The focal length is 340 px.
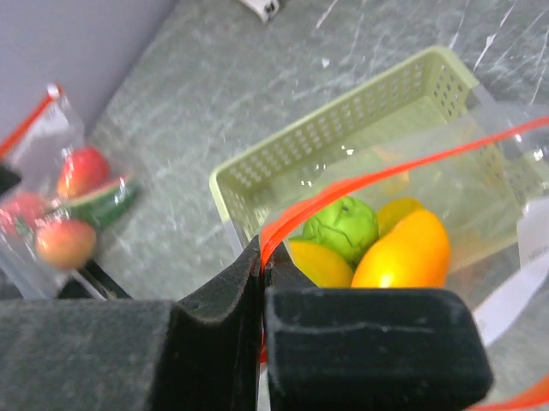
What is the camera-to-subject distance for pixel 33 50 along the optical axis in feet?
1.616

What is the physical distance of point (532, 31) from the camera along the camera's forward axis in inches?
15.84

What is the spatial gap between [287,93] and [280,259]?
406 mm

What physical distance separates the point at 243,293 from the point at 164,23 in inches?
25.75

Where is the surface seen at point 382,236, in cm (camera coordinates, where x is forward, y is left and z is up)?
(27.4, -8.2, -2.7)

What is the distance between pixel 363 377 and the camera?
0.029 metres

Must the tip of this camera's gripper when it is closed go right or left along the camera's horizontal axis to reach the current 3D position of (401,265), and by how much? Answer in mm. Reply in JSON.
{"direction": "right", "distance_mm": 89}

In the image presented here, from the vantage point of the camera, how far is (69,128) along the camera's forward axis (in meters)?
0.510

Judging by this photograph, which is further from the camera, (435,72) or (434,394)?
(435,72)

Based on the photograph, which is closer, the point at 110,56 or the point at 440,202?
the point at 440,202

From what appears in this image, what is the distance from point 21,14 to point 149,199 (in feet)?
1.001

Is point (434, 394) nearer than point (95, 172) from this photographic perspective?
Yes

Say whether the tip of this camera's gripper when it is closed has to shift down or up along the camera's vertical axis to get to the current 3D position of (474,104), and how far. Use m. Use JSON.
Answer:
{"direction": "up", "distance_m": 0.115}

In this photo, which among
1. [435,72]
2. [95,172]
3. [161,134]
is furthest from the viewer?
[161,134]

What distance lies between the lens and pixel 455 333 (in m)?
0.032

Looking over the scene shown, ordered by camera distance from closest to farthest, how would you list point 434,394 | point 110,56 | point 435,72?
point 434,394 < point 435,72 < point 110,56

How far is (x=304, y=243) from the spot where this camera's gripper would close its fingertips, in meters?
0.123

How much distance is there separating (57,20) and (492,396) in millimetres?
733

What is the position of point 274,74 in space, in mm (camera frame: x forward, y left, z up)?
(499, 9, 190)

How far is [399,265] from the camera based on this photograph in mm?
241

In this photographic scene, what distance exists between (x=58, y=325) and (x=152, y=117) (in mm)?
573

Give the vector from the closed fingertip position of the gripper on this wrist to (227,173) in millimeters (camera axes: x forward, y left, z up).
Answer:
(248, 59, 52)

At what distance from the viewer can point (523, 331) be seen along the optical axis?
0.333 meters

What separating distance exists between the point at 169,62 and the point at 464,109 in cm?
46.2

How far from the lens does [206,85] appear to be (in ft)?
1.750

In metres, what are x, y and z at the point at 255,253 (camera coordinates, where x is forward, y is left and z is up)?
(0.128, 0.010, -0.019)

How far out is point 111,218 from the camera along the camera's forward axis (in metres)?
0.502
